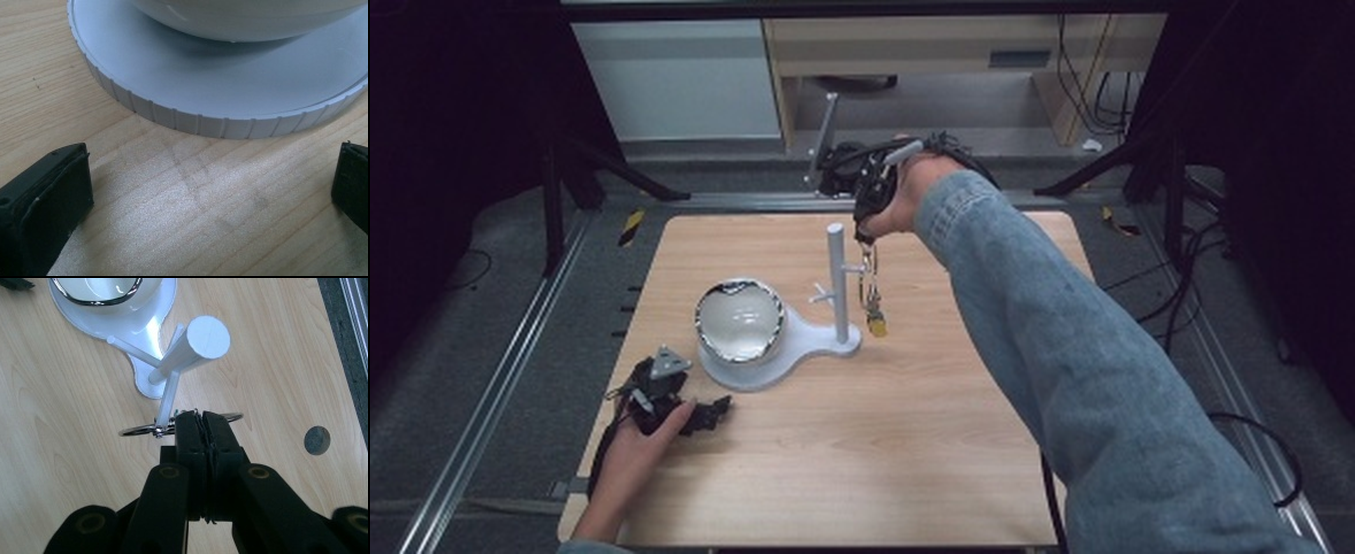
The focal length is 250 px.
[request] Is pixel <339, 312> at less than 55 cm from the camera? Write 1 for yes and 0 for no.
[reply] 0
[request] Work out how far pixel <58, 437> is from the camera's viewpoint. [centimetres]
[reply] around 34.2 cm
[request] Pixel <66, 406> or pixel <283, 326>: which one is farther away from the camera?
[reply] pixel <283, 326>
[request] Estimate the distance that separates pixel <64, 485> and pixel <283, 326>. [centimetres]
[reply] around 41.2 cm
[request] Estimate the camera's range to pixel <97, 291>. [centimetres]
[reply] around 33.9 cm
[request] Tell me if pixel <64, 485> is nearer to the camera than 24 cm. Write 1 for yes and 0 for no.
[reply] 0
